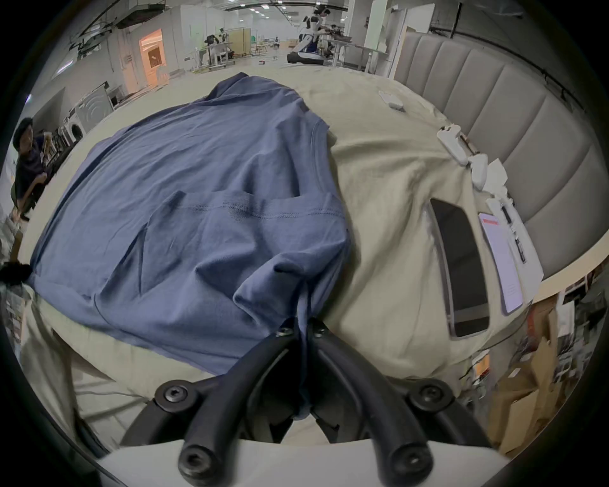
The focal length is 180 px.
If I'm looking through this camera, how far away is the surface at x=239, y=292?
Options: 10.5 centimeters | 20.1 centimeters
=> 10.5 centimeters
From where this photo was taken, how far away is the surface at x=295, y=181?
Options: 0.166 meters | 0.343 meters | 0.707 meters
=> 0.166 meters
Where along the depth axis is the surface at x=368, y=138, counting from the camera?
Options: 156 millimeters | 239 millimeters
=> 239 millimeters
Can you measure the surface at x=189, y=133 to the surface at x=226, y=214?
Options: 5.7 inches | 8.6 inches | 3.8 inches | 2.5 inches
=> 8.6 inches
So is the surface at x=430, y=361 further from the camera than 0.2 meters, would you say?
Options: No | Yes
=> No
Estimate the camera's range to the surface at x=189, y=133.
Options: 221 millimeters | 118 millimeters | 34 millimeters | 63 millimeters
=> 221 millimeters
